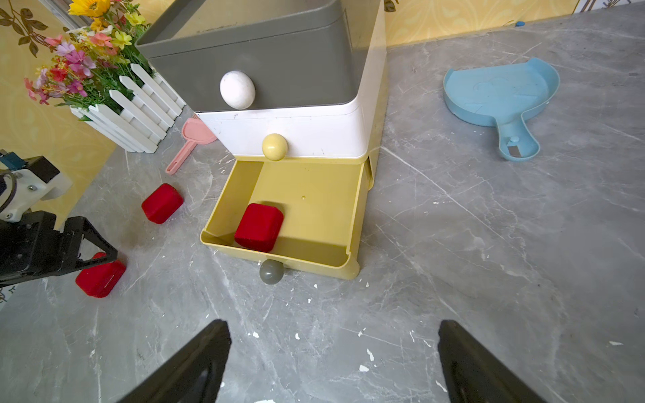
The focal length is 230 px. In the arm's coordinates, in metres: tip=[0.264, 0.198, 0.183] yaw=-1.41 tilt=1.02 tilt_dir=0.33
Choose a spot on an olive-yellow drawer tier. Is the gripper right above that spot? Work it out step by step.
Olive-yellow drawer tier: pixel (319, 193)
Spot straight below the gripper: (372, 341)
Gap right in the picture: about -0.061 m
Gap up in the picture: about 0.178 m
Picture right, in the arm's axes = (cos(yaw), sin(yaw)) = (cos(-1.41), sin(-1.41)) = (0.160, -0.987)
Picture up, in the arm's axes = (-sin(yaw), cos(yaw)) = (0.987, 0.160)
Move = gap right * picture right + gap up * picture up = -0.061 * (0.160, -0.987) + 0.178 * (0.987, 0.160) = (0.166, 0.089) m
Goal = tip + move = (0.264, 0.198) + (0.166, 0.089) = (0.430, 0.287) m
Length of the move = sqrt(0.166^2 + 0.089^2) = 0.188 m
Lined up (within 0.02 m)? 0.188 >= 0.02, so no
